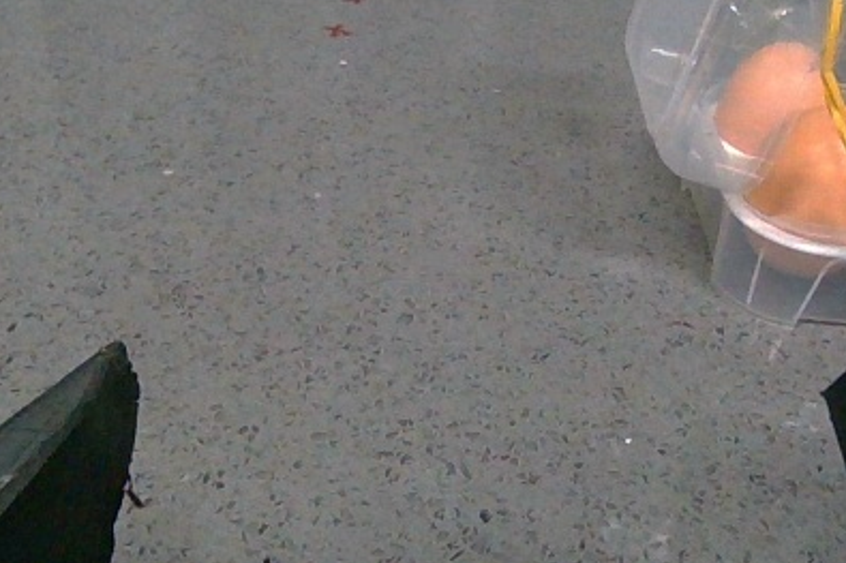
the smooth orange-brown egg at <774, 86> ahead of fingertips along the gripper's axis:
13.3 centimeters
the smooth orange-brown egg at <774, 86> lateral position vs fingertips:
8.9 centimeters right
